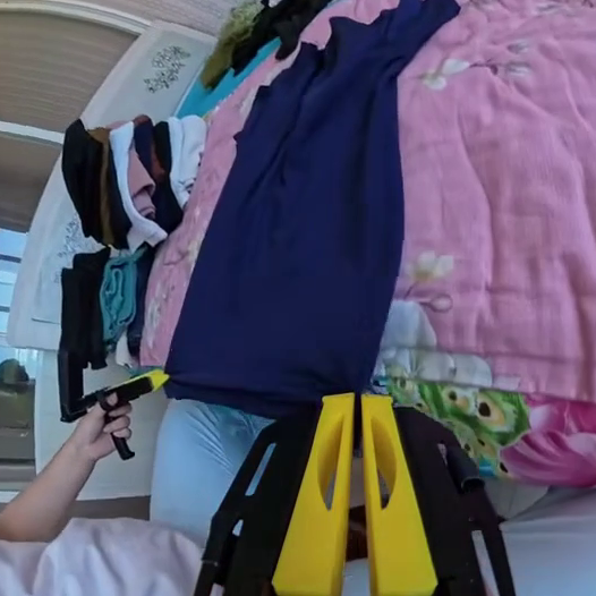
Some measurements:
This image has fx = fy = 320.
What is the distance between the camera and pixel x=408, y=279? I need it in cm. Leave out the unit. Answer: 24.3
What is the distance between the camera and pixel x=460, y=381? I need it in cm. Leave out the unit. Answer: 20.3
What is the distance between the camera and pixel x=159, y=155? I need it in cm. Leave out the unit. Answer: 83.1
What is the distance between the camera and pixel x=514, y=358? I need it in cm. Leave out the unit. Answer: 17.1
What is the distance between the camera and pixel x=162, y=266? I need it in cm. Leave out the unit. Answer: 81.4
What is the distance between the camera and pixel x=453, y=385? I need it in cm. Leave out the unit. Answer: 20.7
